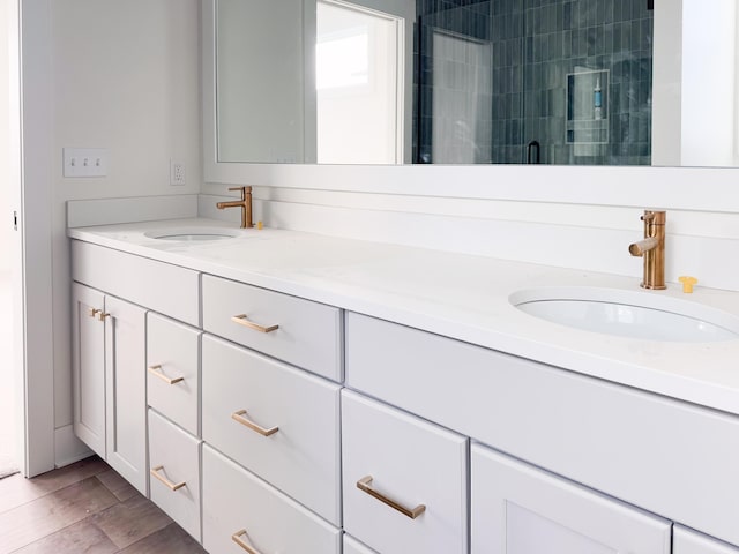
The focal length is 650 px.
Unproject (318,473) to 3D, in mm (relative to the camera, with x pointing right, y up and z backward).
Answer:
(-99, -381, -1266)

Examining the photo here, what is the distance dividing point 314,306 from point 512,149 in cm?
62

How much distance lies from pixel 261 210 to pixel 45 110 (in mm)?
742

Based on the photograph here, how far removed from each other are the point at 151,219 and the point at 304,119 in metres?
0.71

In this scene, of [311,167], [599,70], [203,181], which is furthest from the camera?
[203,181]

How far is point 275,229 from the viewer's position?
2213 millimetres

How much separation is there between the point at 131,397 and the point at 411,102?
3.82 ft

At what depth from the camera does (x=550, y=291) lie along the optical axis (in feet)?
4.05

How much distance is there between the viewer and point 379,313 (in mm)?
1103

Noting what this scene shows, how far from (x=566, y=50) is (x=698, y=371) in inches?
34.5

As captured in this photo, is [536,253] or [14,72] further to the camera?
[14,72]

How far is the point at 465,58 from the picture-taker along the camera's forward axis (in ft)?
5.18

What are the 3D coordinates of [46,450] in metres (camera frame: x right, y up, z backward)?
(-1.09, -0.59, -2.21)

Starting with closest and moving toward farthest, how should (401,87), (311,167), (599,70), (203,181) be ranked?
1. (599,70)
2. (401,87)
3. (311,167)
4. (203,181)

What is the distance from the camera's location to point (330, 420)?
1.22 metres

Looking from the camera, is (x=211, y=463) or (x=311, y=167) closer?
(x=211, y=463)

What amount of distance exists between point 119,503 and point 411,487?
1.33 m

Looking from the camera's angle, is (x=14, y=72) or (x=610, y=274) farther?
(x=14, y=72)

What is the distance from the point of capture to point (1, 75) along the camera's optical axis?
5.56m

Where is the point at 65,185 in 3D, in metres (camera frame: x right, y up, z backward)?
(-1.00, 0.30, -2.14)

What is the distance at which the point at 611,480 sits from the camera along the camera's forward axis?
80 centimetres

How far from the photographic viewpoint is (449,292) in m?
1.18

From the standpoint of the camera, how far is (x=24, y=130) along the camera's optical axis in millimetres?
2021
